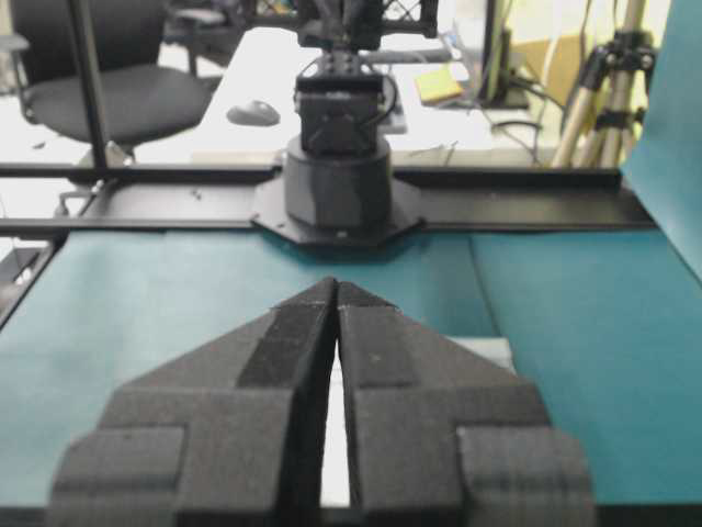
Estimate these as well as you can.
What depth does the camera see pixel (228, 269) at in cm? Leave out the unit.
69.9
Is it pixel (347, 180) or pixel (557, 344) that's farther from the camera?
pixel (347, 180)
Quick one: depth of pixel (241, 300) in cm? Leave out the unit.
65.1
